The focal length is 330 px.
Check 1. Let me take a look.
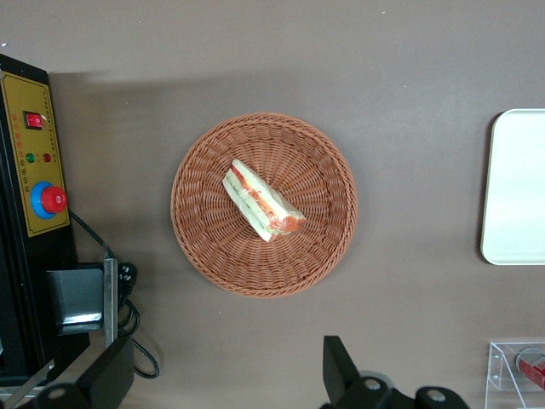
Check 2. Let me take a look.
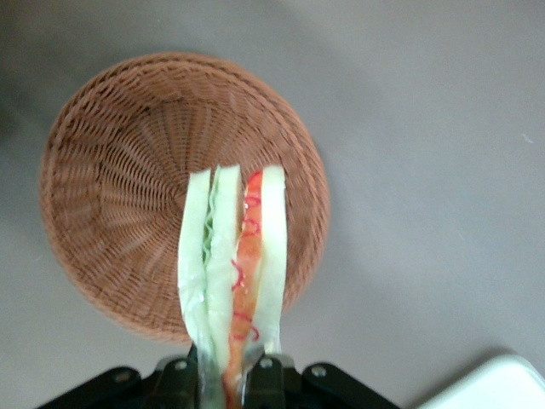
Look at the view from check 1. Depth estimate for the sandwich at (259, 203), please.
About 467 mm
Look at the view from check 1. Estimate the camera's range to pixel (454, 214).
About 572 mm
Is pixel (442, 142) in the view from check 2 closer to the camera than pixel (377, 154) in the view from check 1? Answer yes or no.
Yes
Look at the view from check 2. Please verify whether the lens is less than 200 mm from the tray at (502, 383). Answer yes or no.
No
